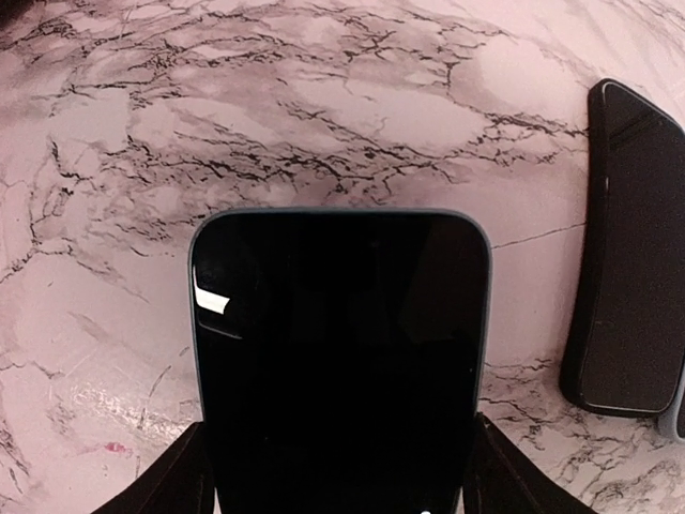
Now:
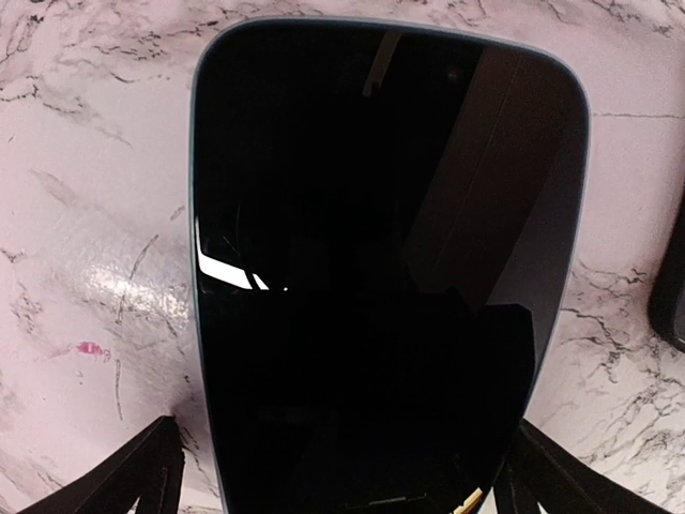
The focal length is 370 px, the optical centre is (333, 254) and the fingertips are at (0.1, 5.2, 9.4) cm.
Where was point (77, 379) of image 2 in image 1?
[102, 472]
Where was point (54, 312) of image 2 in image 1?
[85, 418]
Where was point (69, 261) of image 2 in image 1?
[100, 381]
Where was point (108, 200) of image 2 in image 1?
[132, 340]
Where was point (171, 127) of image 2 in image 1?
[177, 292]
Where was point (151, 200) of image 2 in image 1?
[165, 341]
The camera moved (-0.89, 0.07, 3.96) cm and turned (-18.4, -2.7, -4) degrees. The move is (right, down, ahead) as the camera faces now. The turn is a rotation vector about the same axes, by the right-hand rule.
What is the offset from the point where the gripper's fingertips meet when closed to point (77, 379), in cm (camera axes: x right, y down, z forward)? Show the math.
Match in image 1: (102, 472)
Lens distortion: too large to triangulate
Depth by eye ≈ 9.1 cm
Right of the camera ≈ -7.9 cm
Down from the camera ≈ 3.9 cm
From the fingertips = (right, down, depth) - fingertips = (-7.9, 3.9, 9.1) - (0.1, 5.2, 9.4) = (-8.0, -1.3, -0.3) cm
Between the fingers? no
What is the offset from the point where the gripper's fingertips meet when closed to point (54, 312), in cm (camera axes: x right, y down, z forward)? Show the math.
Match in image 1: (85, 418)
Lens distortion: too large to triangulate
Depth by eye ≈ 8.6 cm
Right of the camera ≈ -8.2 cm
Down from the camera ≈ 1.7 cm
From the fingertips = (right, down, depth) - fingertips = (-8.2, 1.7, 8.6) - (0.1, 5.2, 9.4) = (-8.3, -3.5, -0.8) cm
Between the fingers? no
